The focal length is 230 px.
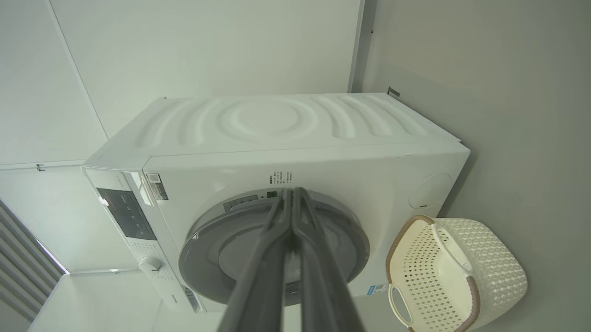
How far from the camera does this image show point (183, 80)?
34.19 inches

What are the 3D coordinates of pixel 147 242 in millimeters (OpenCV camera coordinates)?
(-302, 159, 468)

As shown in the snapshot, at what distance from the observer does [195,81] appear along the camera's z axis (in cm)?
88.0

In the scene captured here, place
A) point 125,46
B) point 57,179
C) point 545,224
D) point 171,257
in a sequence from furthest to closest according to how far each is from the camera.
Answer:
point 57,179 → point 125,46 → point 171,257 → point 545,224

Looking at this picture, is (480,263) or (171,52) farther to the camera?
(171,52)

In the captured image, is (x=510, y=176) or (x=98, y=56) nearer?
(x=510, y=176)

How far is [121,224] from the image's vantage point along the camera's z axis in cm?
44.5

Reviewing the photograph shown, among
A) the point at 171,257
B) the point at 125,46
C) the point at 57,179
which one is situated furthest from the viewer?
the point at 57,179

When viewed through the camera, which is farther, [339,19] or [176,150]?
[339,19]

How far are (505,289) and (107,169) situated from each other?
689mm

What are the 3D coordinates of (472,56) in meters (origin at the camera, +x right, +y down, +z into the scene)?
(0.352, -0.217, 0.440)

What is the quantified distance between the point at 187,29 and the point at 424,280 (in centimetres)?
104.5

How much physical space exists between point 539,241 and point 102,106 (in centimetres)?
132.4

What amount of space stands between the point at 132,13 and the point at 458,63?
0.968 meters

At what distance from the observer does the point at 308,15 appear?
83.2cm

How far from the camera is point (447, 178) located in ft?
1.554

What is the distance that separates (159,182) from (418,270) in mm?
597

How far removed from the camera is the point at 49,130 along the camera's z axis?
2.869 ft

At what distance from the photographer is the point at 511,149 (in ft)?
1.275

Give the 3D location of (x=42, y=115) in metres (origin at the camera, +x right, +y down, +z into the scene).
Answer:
(-0.974, -0.199, 0.841)

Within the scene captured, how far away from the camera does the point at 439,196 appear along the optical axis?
0.493 meters

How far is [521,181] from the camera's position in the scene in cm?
37.8

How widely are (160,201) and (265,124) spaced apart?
0.254m
